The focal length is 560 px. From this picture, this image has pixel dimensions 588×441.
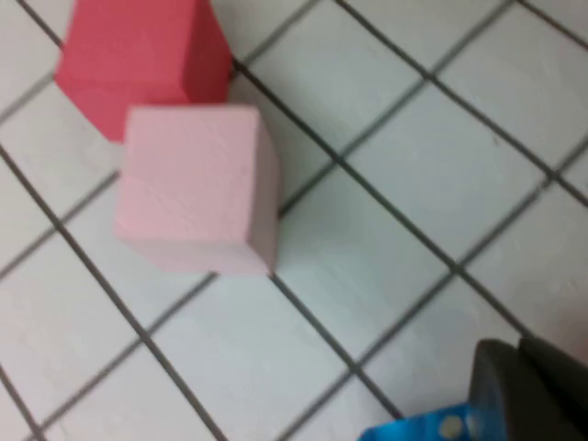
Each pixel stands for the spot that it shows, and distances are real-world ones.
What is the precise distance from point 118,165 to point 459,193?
0.365ft

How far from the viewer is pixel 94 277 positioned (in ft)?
0.580

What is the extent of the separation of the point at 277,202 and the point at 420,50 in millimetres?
71

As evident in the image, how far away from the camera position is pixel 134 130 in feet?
0.494

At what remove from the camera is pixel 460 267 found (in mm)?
162

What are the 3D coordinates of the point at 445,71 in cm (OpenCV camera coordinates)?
(5.0, -5.3, 18.4)

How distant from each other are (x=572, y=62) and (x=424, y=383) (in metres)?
0.112

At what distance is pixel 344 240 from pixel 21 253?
10.5 cm

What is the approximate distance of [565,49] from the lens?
180 millimetres

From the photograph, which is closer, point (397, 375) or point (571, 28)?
point (397, 375)

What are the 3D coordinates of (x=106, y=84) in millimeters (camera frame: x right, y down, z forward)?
(-51, -41, 155)

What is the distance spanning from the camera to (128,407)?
6.38 inches

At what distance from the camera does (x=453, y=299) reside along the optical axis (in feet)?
0.524

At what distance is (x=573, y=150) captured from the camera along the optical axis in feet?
0.555

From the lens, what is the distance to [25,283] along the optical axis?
17.9 cm

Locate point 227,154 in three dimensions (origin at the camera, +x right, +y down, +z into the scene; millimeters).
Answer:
(-17, -20, 144)

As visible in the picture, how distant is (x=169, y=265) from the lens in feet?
0.539

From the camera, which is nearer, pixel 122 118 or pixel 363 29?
pixel 122 118

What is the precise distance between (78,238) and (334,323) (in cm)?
8.8

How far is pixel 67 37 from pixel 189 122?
1.92 inches
